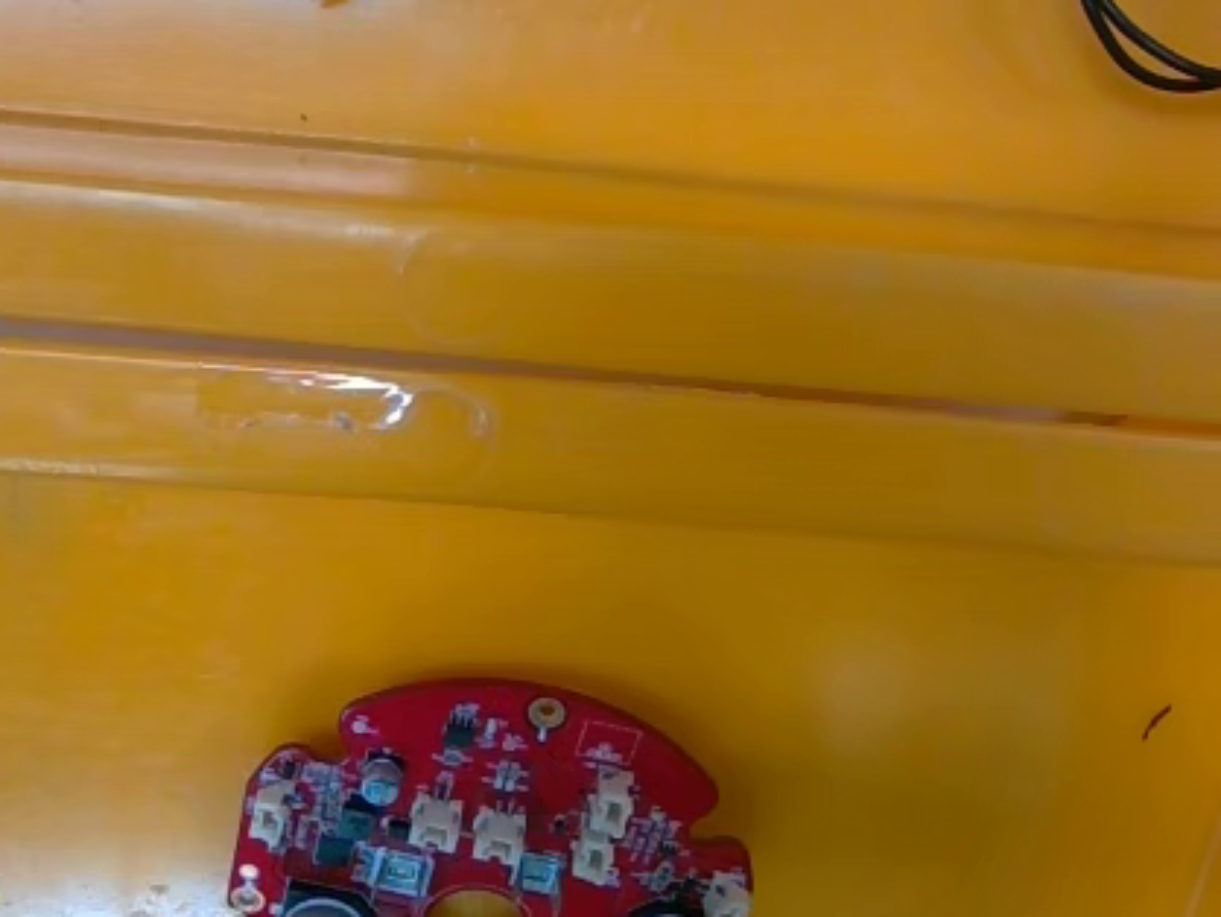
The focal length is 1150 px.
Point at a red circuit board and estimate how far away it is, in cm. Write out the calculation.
Location: (477, 751)
Opposite edges: (235, 870), (749, 870)
Size in pixels = 749 - 235 = 514 px
Physical size ≈ 9.2 cm
Depth = focal length · physical size / size in pixels = 1150 · 9.2 / 514 = 20.6 cm
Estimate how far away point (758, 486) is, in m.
0.13
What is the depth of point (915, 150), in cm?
17.5
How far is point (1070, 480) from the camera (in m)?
0.13
